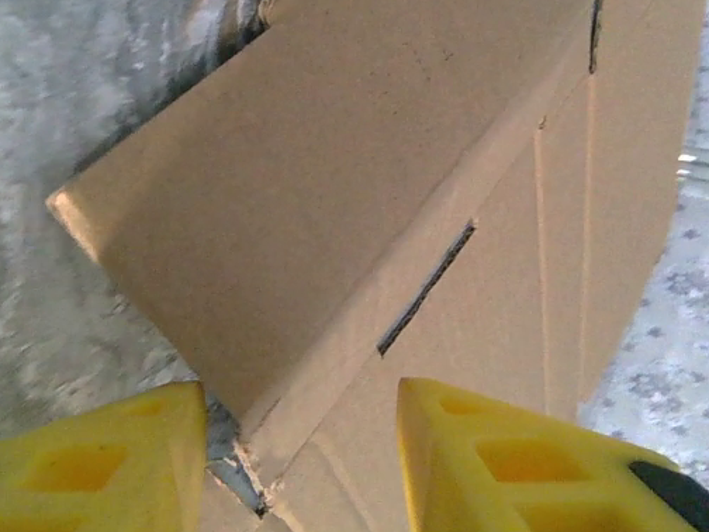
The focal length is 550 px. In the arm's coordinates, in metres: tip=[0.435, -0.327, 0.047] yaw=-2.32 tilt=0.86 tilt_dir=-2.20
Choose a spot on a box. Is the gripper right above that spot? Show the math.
Box: at (419, 183)
Going straight down, the gripper lands at: (260, 386)
Gap right in the image ≈ 0.051 m
Gap up in the image ≈ 0.024 m
Image right, in the arm's axes = (cos(yaw), sin(yaw)) = (cos(-2.32), sin(-2.32)) = (-0.681, -0.732)
Image up, in the arm's axes = (-sin(yaw), cos(yaw)) = (0.732, -0.681)
Move = gap right × image right + gap up × image up = 0.051 × (-0.681, -0.732) + 0.024 × (0.732, -0.681) = (-0.017, -0.054) m
New position = tip + move = (0.435, -0.327) + (-0.017, -0.054) = (0.418, -0.381) m
Distance to move = √((-0.017)² + (-0.054)²) = 0.057 m
Lined up (within 0.02 m)? 0.057 ≥ 0.02, so no
